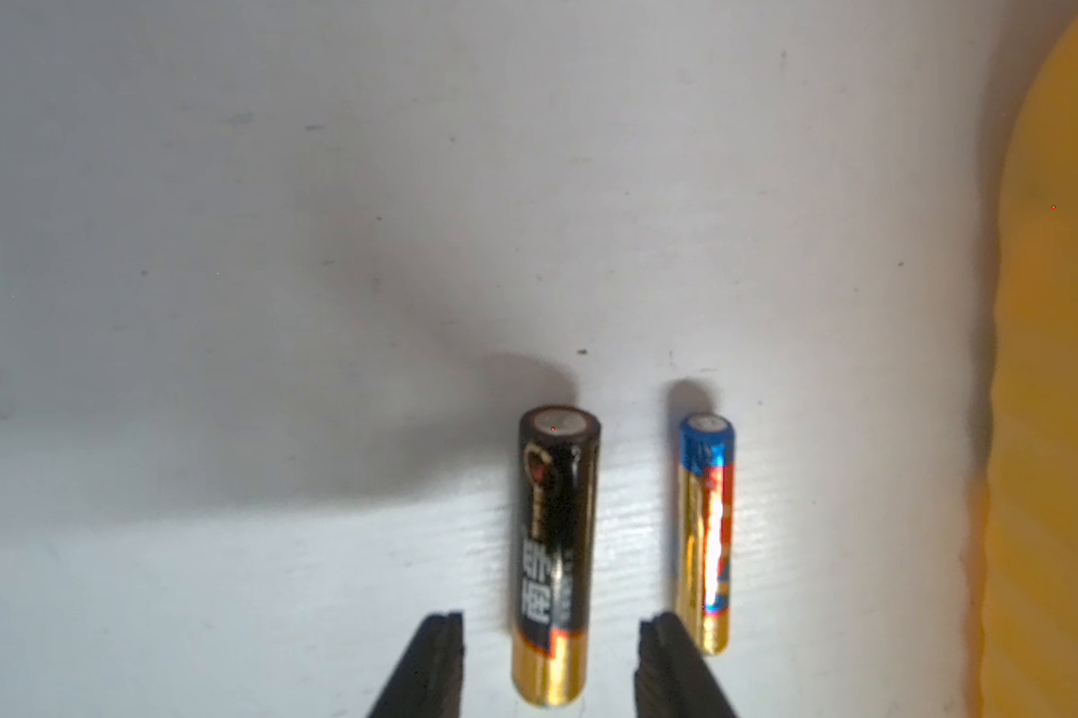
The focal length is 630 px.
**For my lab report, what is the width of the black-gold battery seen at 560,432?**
0.012 m

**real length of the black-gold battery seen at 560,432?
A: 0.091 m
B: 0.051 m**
B

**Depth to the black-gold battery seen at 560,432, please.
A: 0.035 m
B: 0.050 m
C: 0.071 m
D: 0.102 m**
D

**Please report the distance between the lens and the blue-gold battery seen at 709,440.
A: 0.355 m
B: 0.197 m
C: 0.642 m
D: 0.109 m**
D

